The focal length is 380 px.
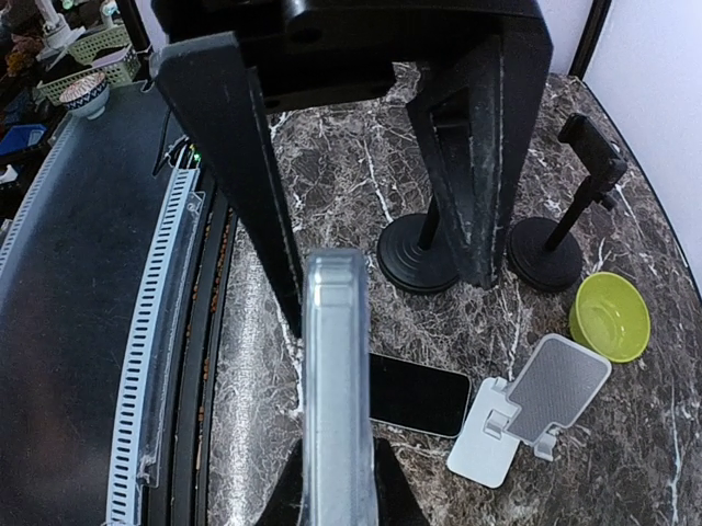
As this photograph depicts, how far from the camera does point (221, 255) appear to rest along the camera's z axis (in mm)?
481

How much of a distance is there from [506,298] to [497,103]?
39.2cm

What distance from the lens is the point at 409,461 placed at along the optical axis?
34.4cm

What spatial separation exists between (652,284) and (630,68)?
1.527 ft

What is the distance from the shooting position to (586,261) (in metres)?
0.448

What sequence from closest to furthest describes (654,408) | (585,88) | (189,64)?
1. (189,64)
2. (654,408)
3. (585,88)

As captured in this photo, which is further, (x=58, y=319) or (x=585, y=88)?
(x=585, y=88)

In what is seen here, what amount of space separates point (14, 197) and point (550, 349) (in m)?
0.916

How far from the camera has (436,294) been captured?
1.434 ft

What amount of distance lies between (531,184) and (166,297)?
0.547m

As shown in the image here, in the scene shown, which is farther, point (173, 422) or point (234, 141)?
point (173, 422)

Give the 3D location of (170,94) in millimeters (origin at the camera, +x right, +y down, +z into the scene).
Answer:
(-34, -34, 64)

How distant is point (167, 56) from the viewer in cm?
6.1

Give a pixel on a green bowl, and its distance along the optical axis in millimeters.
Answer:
(611,317), 389 millimeters

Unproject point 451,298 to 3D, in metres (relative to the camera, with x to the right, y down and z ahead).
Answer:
(0.132, 0.041, 0.433)

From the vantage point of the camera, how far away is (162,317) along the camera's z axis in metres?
0.434

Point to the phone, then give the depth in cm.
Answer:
[419, 395], 37.1 cm

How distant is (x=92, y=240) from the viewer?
50.0cm

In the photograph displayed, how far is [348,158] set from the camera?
0.555 metres
